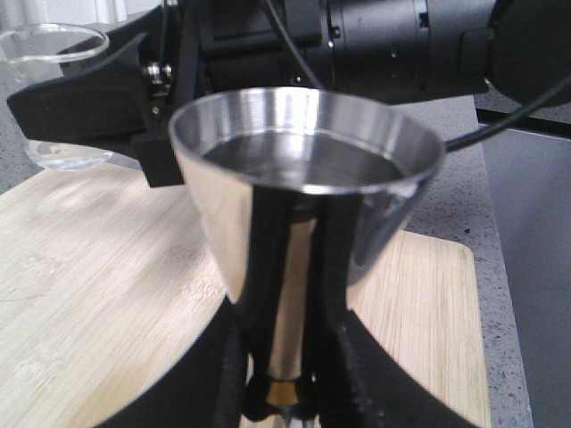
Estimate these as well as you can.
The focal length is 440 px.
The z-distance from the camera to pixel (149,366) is 7in.
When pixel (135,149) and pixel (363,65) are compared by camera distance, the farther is pixel (363,65).
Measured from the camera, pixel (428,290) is 9in away.
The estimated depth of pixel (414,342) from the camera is 8in.
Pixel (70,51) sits 9in from the camera.
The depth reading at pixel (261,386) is 3in.
